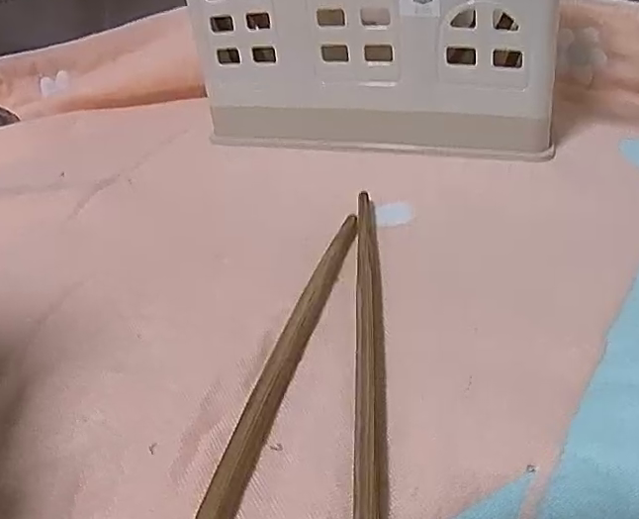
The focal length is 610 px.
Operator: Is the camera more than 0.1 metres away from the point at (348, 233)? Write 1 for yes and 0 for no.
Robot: 1
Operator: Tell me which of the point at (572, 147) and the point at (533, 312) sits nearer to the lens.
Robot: The point at (533, 312).
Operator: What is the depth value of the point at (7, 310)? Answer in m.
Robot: 0.236 metres.
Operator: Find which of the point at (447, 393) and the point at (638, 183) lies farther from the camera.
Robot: The point at (638, 183).
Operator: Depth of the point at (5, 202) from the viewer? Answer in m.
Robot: 0.329 metres.
